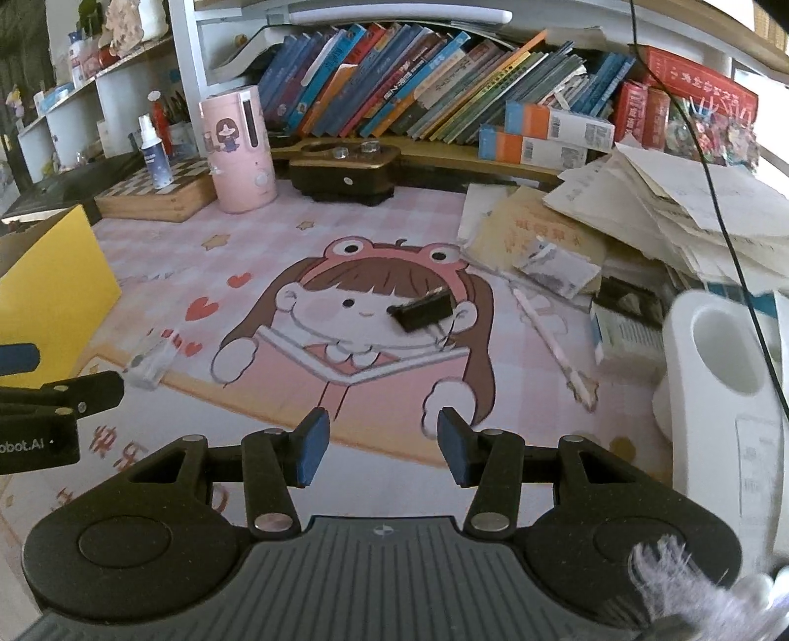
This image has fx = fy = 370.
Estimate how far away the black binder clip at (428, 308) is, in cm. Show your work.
Physical span: about 4.7 cm
Edge pixels: (396, 321), (454, 299)
Span in the image = sqrt((454 - 396)^2 + (321 - 299)^2) = 62 px
Depth = focal length * physical span / span in the image = 370 * 4.7 / 62 = 28.0 cm
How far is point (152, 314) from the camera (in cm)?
30.9
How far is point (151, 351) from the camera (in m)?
0.251
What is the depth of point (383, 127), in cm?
50.9
